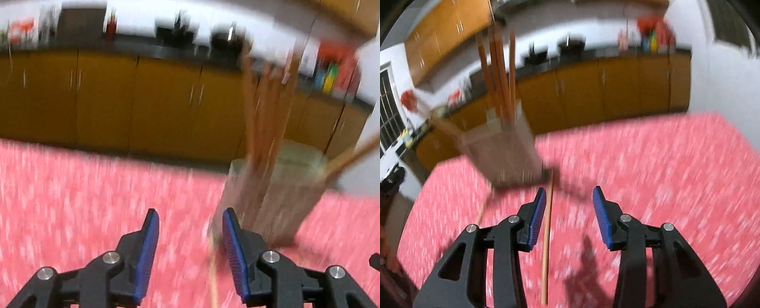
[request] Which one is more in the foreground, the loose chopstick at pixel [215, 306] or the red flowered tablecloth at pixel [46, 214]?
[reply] Looks like the loose chopstick.
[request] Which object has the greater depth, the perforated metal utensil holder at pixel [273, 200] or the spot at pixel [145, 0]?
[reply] The spot at pixel [145, 0] is the more distant one.
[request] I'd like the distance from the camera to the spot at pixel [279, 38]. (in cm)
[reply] It's 171.2 centimetres away.
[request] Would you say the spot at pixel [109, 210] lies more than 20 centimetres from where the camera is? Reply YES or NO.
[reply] YES
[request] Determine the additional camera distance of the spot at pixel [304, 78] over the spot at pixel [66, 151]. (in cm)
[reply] Close to 33.0 centimetres.
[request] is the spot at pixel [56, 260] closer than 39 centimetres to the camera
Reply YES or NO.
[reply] YES
